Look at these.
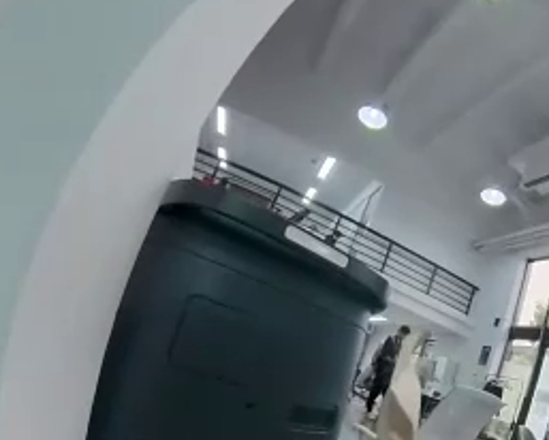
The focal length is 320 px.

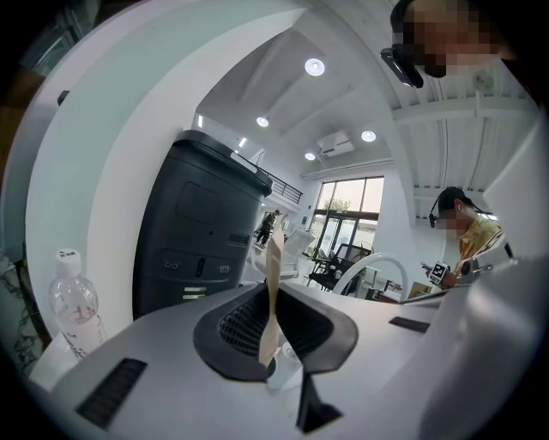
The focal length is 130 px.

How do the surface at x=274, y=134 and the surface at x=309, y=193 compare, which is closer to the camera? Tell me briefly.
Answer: It looks like the surface at x=274, y=134 is nearer.
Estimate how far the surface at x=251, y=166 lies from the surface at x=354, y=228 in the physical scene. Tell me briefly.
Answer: I get 17.3ft.
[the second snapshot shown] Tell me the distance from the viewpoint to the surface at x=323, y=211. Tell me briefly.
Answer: Approximately 19.5ft.
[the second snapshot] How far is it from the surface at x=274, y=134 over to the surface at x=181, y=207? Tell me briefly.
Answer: Best guess: 20.4ft.
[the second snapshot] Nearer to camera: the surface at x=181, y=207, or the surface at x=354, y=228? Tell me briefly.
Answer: The surface at x=181, y=207 is closest.
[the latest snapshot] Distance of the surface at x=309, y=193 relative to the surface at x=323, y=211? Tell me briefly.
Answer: approx 4.4ft
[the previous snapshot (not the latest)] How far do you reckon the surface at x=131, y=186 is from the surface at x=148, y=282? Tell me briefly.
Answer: My estimate is 0.6ft.
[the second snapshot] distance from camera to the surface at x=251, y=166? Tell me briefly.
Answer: Around 1.6ft.
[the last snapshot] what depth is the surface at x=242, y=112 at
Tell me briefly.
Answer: I'd say 14.1ft.
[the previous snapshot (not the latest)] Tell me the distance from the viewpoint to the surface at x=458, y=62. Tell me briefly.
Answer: That's 13.6ft.
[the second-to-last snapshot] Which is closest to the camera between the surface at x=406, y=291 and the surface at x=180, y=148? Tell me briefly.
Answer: The surface at x=180, y=148.
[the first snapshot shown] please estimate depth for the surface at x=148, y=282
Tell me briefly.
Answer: Roughly 1.7ft.
